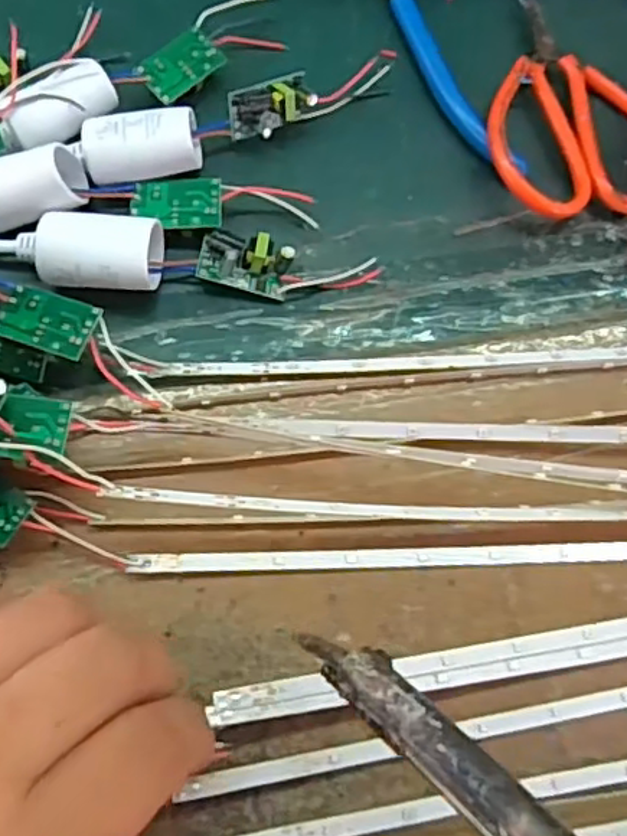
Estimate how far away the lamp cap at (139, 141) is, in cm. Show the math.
Edge pixels: (79, 156), (198, 136)
Real span ≈ 4.8 cm
Span in the image = √((198 − 79)² + (156 − 136)²) = 121 px
Focal length ≈ 800 px
Distance = focal length × real span / span in the image = 800 × 4.8 / 121 = 31.7 cm
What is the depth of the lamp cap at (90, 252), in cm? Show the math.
Edge pixels: (15, 248), (164, 257)
Real span ≈ 5.7 cm
Span in the image = √((164 − 15)² + (257 − 248)²) = 149 px
Distance = focal length × real span / span in the image = 800 × 5.7 / 149 = 30.6 cm
